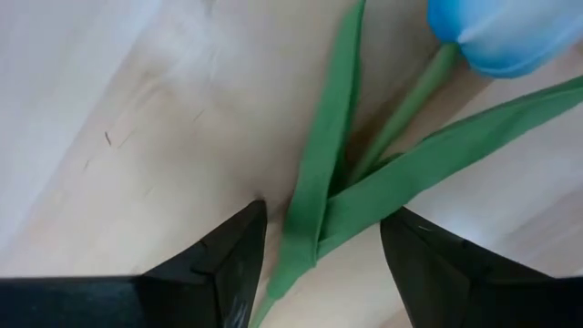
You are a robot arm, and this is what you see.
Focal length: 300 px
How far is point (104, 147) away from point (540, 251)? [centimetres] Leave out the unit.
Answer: 16.1
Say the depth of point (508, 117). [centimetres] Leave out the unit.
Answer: 8.3
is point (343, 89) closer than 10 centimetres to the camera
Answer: yes
